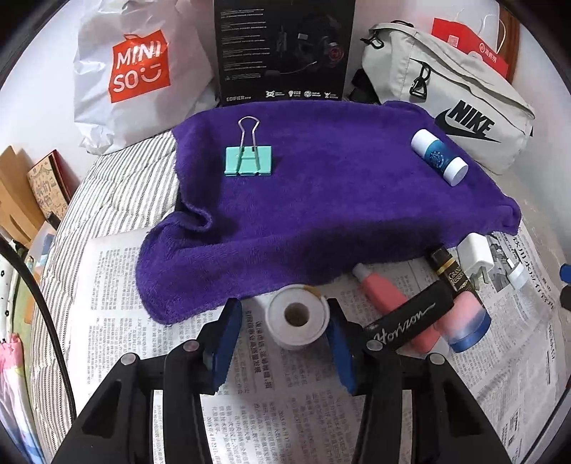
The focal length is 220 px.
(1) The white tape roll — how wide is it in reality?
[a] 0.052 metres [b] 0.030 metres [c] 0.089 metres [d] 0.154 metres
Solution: b
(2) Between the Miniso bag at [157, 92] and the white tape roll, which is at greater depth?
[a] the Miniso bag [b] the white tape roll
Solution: a
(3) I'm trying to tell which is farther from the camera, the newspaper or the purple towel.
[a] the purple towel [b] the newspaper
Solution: a
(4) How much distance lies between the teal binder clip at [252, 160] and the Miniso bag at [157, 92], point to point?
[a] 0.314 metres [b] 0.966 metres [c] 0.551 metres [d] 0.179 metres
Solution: d
